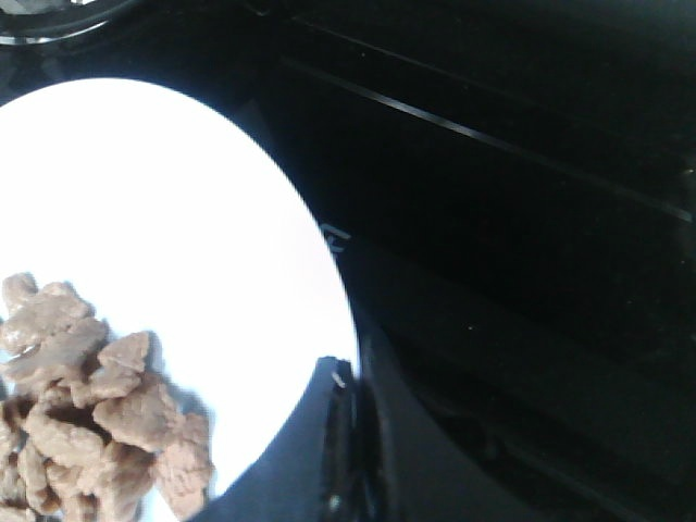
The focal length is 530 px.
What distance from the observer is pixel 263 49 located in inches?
9.97

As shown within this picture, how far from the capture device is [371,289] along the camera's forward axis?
8.03 inches

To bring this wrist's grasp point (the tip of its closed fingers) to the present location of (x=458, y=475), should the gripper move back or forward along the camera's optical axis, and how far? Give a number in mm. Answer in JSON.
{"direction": "back", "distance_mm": 46}

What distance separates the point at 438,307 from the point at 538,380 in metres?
0.041

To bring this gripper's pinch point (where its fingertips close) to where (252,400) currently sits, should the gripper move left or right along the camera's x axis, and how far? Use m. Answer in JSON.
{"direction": "left", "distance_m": 0.026}

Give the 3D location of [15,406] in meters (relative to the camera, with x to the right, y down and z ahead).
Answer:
(-0.093, 0.045, 0.153)

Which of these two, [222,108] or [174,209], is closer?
[174,209]

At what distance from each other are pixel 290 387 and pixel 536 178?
0.131m

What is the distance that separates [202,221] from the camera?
0.450ft

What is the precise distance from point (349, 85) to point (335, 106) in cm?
1.2

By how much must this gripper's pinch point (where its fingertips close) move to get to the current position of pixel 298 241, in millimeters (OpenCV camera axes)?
(-13, -33, 4)

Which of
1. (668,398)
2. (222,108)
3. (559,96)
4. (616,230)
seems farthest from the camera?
(222,108)

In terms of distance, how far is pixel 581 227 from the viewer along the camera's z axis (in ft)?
0.649

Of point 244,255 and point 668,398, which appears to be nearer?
point 244,255

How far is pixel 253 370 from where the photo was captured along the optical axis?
0.135 meters

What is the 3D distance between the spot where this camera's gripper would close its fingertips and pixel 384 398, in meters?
0.026

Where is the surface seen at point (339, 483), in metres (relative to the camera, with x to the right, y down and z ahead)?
(-0.001, 0.031, 0.071)

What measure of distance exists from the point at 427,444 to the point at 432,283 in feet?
0.411

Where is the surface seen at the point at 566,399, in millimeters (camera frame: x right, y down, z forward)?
(74, 50, 180)

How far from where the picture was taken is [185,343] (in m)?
0.148

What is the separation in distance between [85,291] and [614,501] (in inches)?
6.91

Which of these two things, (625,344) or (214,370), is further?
(625,344)

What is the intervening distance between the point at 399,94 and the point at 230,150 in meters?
0.124

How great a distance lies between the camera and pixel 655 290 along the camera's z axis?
186 mm

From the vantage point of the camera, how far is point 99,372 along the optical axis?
0.491 ft

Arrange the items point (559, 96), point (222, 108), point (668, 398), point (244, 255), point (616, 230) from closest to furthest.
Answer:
point (244, 255) → point (668, 398) → point (616, 230) → point (559, 96) → point (222, 108)

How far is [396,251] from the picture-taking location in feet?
0.680
